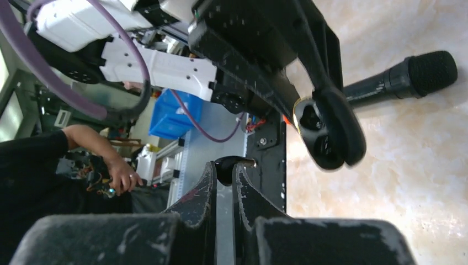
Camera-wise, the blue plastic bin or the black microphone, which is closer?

black microphone

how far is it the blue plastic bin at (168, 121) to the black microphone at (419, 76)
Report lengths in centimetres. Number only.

71.0

